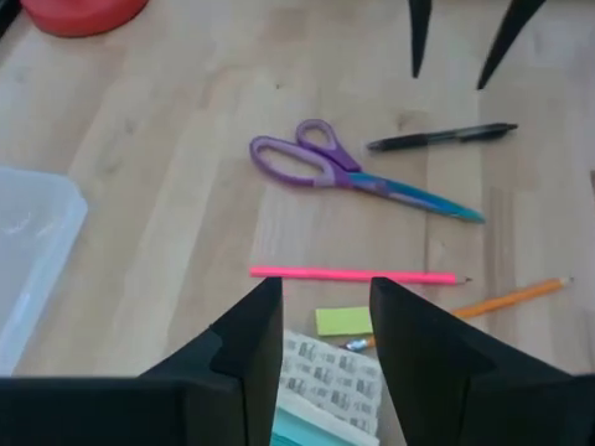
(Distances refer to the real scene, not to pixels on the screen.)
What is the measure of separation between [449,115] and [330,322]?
0.764 ft

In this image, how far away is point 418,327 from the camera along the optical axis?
0.249 ft

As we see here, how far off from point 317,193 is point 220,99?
0.483 ft

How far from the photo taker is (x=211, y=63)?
0.428m

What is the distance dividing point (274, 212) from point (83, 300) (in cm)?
16.8

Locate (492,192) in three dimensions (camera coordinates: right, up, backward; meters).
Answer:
(0.169, 0.026, -0.348)

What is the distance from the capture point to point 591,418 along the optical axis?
3.8 cm

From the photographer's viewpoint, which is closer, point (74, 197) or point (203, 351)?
point (203, 351)

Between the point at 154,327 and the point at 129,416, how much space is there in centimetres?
28.9

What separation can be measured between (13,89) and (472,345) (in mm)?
510

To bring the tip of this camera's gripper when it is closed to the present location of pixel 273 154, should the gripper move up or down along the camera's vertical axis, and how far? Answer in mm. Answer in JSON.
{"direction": "up", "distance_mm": 84}

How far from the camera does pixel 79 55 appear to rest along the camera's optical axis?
1.442 ft

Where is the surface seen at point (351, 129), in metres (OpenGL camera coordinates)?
(0.051, 0.089, -0.383)

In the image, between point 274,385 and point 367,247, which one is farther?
point 367,247

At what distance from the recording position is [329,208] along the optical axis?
346mm

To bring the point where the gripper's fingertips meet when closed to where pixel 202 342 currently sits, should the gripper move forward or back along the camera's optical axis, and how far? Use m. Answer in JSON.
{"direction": "back", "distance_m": 0.040}

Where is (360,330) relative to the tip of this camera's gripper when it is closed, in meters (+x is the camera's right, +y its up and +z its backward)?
(0.037, -0.058, -0.183)

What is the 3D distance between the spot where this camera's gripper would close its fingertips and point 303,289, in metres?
0.207

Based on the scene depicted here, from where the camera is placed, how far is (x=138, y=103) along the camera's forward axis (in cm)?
40.5

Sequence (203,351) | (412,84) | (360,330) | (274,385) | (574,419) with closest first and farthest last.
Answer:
(574,419) < (203,351) < (274,385) < (360,330) < (412,84)

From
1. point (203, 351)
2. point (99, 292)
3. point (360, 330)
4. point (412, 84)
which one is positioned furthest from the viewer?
point (412, 84)

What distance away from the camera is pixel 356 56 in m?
0.426

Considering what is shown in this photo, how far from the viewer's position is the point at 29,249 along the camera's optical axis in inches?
13.03

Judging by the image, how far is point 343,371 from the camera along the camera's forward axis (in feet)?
0.887

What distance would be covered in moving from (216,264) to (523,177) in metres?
0.276

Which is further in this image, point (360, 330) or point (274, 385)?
point (360, 330)

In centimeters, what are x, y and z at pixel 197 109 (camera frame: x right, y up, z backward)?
(-10.0, 11.3, -40.0)
